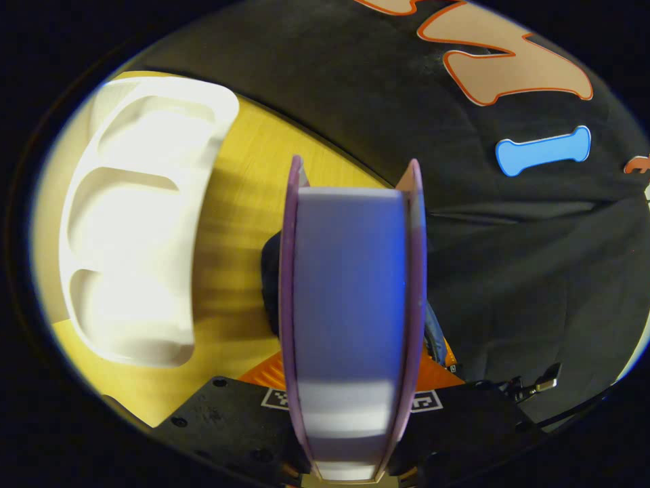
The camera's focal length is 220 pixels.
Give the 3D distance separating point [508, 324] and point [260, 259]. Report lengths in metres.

1.042 metres

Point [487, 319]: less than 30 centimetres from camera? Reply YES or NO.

NO

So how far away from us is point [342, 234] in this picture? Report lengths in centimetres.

7.2 centimetres

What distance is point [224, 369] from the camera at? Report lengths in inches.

10.5 inches

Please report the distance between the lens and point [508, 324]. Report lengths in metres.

0.649 metres

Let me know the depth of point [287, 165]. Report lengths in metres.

0.400 metres

